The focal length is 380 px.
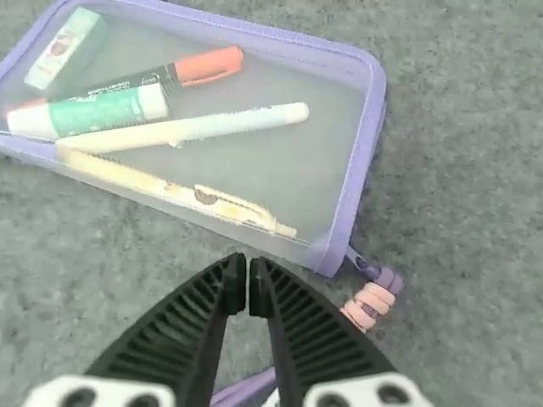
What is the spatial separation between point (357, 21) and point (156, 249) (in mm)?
195

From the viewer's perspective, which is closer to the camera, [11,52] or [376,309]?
[376,309]

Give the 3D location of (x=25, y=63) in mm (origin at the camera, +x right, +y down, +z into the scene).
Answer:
(-161, -89, 242)

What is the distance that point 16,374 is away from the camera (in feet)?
0.604

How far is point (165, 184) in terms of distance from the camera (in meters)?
0.205

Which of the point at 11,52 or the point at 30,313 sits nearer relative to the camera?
the point at 30,313

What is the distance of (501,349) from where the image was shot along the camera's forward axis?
0.191 m

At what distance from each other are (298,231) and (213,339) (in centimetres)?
11.4

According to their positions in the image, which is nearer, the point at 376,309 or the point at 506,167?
the point at 376,309

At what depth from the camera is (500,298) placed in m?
0.200

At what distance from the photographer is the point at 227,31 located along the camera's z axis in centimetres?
25.2

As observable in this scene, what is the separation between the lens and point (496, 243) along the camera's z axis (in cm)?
20.9

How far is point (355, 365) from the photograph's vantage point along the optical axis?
0.272ft

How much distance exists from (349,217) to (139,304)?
11.5cm

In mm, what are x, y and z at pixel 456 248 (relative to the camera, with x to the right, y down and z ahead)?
(96, 24, 208)

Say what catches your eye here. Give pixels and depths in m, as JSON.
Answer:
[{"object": "white pen", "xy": [195, 128], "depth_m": 0.228}, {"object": "green tube", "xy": [94, 112], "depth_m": 0.227}, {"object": "orange-capped marker", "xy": [170, 75], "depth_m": 0.239}, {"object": "purple-edged pouch", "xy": [298, 170], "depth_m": 0.220}, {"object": "eraser", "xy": [64, 50], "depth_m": 0.245}]

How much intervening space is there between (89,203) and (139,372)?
0.157m

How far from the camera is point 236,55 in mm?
243
